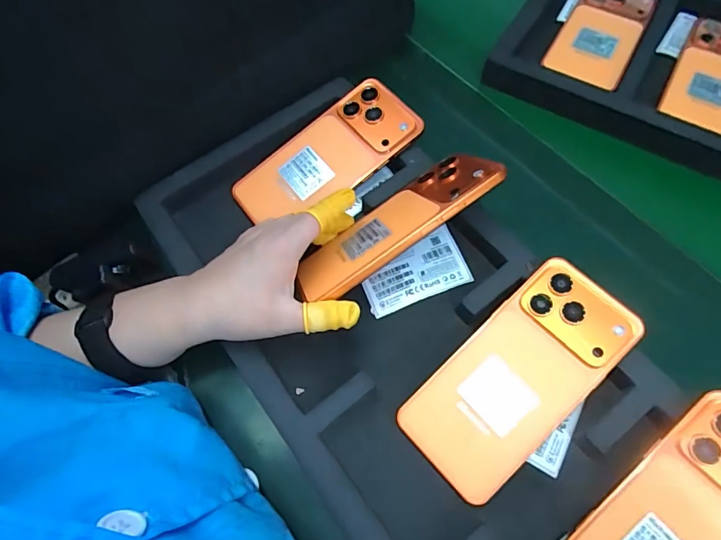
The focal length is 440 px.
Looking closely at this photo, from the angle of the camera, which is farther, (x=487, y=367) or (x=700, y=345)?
(x=700, y=345)

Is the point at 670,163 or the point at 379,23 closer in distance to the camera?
the point at 670,163

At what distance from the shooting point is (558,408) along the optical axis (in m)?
0.283

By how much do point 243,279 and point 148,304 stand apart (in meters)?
0.067

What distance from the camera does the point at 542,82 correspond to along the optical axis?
0.420 m

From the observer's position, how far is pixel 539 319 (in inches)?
11.92

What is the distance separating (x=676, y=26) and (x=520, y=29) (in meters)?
0.178

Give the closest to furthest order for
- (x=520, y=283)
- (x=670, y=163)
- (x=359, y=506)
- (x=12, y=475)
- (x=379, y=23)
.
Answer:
(x=12, y=475)
(x=359, y=506)
(x=520, y=283)
(x=670, y=163)
(x=379, y=23)

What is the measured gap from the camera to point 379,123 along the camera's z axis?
1.242ft

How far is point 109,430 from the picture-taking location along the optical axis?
228 millimetres

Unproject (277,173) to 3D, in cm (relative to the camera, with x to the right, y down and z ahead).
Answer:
(-7.2, -8.4, 38.3)

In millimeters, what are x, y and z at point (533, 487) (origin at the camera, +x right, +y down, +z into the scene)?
(111, 139, 282)

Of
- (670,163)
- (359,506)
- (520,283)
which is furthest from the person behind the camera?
(670,163)

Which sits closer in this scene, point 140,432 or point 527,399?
point 140,432

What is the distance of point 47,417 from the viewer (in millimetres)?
213

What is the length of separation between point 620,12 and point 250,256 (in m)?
0.479

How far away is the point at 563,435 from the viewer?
0.970 ft

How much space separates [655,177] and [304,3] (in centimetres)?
36.5

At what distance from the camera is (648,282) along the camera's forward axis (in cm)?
35.3

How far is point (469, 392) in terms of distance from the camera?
295 mm

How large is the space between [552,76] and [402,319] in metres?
0.282

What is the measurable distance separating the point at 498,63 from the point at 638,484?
371 millimetres

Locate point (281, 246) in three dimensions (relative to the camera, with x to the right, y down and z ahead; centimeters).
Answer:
(-5.3, -1.5, 29.4)
